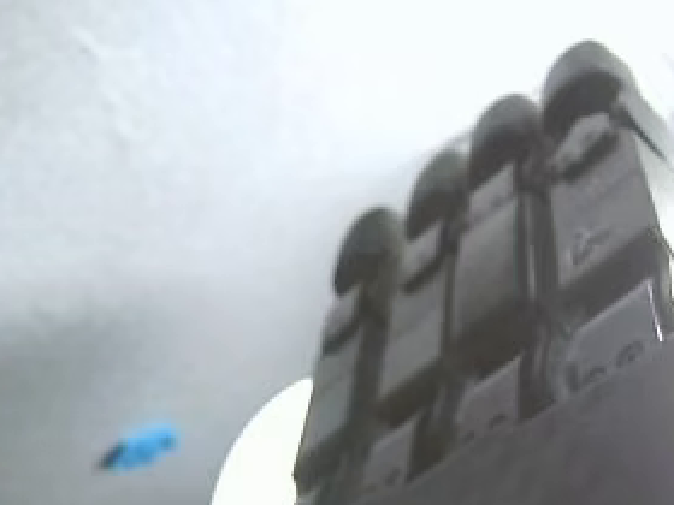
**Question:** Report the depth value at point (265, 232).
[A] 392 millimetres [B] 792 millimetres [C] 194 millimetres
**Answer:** [A] 392 millimetres

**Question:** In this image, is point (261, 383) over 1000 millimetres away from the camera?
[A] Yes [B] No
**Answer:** [B] No

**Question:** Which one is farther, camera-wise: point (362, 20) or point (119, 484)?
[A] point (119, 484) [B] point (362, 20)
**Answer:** [A] point (119, 484)

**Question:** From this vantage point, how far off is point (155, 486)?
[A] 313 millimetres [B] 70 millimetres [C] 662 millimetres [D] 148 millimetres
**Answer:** [C] 662 millimetres

